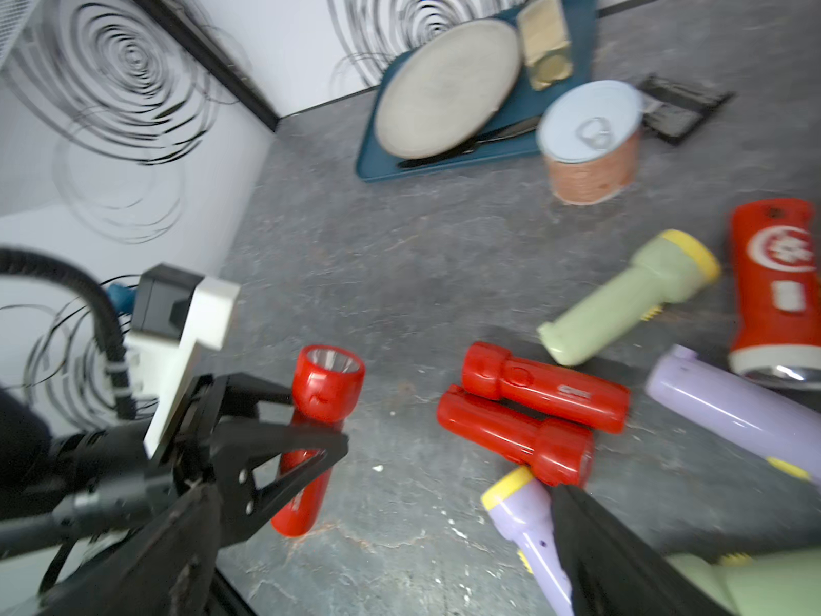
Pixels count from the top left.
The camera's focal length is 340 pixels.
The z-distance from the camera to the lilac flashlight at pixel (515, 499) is 9.8 inches.
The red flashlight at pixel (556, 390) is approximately 1.3 inches in width.
